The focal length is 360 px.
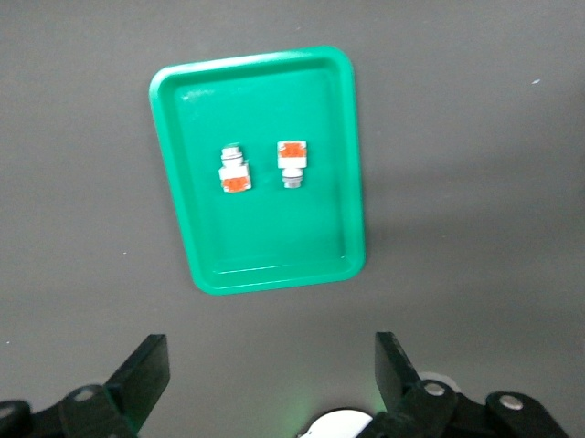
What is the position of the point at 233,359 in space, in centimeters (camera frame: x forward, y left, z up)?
(62.6, 10.9, -24.3)

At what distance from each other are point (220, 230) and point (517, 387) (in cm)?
62.6

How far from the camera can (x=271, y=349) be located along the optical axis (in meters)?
0.621

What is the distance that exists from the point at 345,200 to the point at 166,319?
359mm

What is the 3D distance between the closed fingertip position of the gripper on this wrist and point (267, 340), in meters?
0.474

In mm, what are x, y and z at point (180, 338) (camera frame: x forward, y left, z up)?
(608, 198, -200)

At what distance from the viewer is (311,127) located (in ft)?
1.634

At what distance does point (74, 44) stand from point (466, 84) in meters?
0.527

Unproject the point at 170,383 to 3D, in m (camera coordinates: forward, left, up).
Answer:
(0.639, 0.227, -0.293)

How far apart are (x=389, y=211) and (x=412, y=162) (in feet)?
0.261

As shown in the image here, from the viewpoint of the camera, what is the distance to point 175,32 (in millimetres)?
456

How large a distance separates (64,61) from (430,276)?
0.618 m

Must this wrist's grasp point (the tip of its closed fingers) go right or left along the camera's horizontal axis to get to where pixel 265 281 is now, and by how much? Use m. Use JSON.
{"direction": "left", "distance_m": 0.036}

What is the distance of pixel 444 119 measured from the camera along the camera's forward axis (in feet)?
1.647

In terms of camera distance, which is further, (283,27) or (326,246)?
(326,246)

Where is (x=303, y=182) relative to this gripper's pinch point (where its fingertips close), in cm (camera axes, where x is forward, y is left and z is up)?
(35.9, -2.2, 12.3)

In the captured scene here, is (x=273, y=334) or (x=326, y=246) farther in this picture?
(x=273, y=334)

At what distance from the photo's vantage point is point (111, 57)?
463 millimetres

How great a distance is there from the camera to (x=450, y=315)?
0.608 metres

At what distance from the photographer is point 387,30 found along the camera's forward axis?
1.518 feet

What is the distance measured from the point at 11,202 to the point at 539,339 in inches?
35.48

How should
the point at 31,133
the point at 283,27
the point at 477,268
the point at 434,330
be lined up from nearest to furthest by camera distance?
the point at 283,27
the point at 31,133
the point at 477,268
the point at 434,330

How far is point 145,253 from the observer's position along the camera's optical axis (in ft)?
1.819

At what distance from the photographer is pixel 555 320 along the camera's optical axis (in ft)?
2.030

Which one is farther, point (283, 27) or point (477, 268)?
point (477, 268)

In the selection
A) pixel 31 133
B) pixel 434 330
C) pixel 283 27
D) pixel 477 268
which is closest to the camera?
pixel 283 27

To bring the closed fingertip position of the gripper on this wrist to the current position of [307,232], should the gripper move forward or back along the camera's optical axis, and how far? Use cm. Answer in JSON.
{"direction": "forward", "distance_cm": 38.5}
